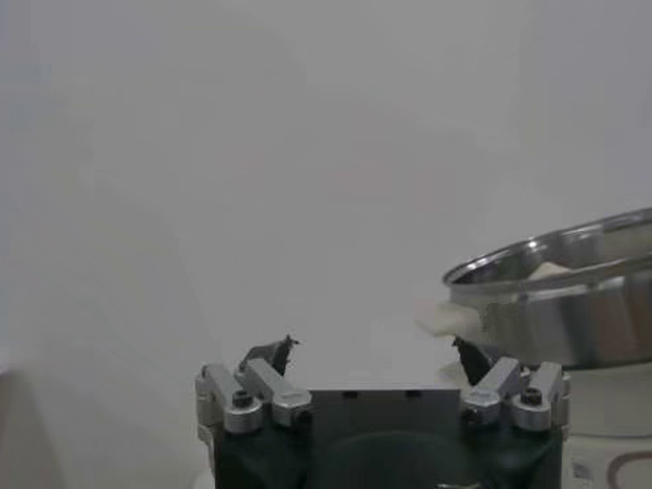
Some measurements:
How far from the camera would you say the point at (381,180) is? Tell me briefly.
71.8 cm or so.
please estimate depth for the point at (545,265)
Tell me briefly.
It's 46.0 cm away.
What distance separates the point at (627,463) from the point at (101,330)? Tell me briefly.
About 66.9 cm apart.
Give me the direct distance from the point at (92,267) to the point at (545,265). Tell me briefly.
About 62.2 cm apart.
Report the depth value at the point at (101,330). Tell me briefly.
Depth: 67.4 cm.
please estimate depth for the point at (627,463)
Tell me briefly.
29.3 cm, roughly.
